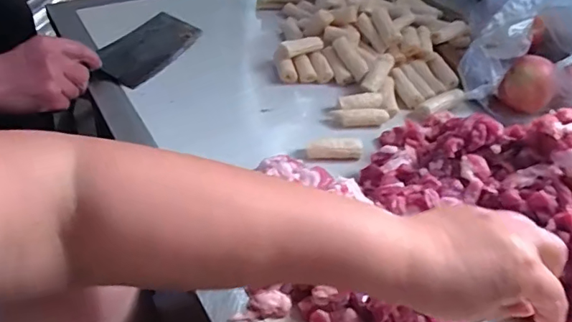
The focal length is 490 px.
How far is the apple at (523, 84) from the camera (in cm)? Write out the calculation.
Edge pixels: (546, 58), (513, 110)
Physical size: about 7.2 cm
Apparent size = sqrt((546 - 513)^2 + (110 - 58)^2) = 62 px
Depth = focal length * physical size / apparent size = 490 * 7.2 / 62 = 56.9 cm
